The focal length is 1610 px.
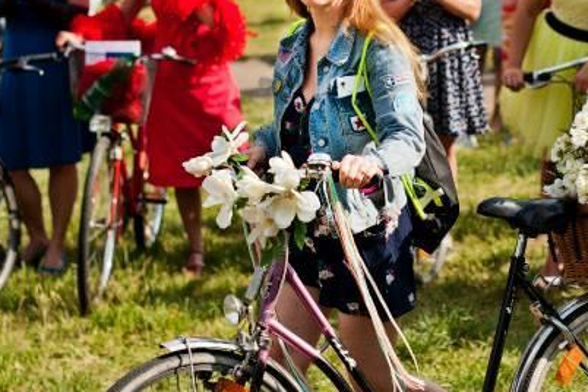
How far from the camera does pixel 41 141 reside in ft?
25.1

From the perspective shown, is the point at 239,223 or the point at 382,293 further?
the point at 239,223

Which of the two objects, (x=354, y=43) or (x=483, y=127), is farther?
(x=483, y=127)

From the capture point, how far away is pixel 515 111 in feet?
23.5

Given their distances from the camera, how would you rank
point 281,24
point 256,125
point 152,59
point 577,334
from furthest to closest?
point 281,24 → point 256,125 → point 152,59 → point 577,334

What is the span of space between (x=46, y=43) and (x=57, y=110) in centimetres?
32

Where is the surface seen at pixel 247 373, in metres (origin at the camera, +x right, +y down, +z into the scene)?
(-0.12, 0.48, 4.40)

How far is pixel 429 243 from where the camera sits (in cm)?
474

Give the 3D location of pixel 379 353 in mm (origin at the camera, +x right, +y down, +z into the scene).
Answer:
(253, 464, 4774)

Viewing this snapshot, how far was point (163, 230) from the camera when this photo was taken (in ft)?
28.9

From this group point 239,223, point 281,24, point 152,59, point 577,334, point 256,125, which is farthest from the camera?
point 281,24

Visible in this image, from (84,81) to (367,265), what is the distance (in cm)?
303

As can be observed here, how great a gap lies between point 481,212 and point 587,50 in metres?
2.52

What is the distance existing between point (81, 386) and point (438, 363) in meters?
1.44

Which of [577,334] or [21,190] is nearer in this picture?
[577,334]

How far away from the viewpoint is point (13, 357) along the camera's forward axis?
6956 mm

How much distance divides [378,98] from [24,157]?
3475 millimetres

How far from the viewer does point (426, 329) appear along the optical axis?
6.90 metres

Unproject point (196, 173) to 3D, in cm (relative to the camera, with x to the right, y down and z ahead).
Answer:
(-25, -6, 426)

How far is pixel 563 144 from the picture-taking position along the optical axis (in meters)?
4.57

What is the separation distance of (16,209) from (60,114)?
20.1 inches

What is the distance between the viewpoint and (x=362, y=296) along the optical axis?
15.0 feet

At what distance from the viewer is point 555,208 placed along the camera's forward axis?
4.50 m
